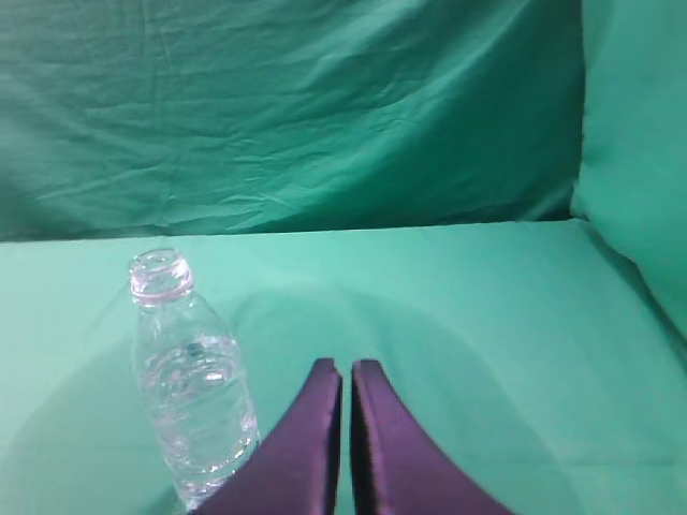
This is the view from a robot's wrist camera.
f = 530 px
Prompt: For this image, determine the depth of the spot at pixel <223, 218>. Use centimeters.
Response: The camera is 73.4 centimeters from the spot at pixel <223, 218>.

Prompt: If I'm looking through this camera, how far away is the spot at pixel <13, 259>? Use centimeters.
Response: Somewhere near 70.3 centimeters.

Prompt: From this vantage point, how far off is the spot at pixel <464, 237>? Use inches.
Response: Roughly 24.3 inches from the viewpoint.

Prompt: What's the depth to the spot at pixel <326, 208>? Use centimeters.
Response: 69.7 centimeters or so.

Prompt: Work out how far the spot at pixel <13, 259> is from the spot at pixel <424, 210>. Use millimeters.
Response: Roughly 547 millimeters in a straight line.

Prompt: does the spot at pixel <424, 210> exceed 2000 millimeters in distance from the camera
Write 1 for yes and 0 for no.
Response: 0

